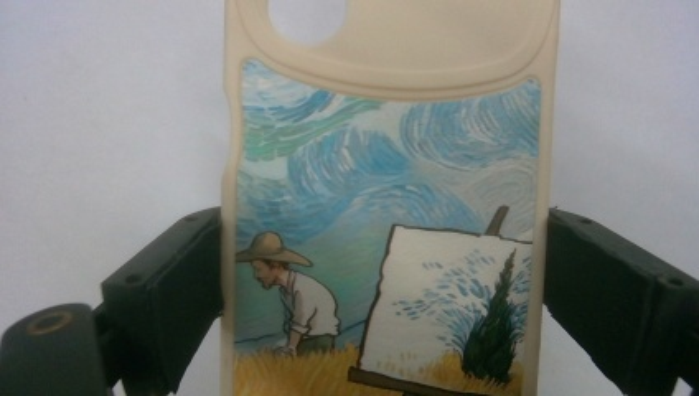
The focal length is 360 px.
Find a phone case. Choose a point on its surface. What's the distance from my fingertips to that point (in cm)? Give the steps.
Where the fingertips would meet: pixel (377, 218), depth ≈ 11.2 cm
Phone case: pixel (384, 207), depth ≈ 7.5 cm
Forward = object depth - fingertip depth = 7.5 - 11.2 = -3.7 cm
Right of the fingertips ≈ -0.1 cm
Down from the fingertips ≈ -0.5 cm
Distance = sqrt(forward^2 + right^2 + down^2) = sqrt((-3.7)^2 + (-0.1)^2 + (-0.5)^2) = 3.7 cm
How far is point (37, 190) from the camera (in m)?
0.154
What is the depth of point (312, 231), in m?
0.075
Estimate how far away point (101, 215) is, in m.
0.151
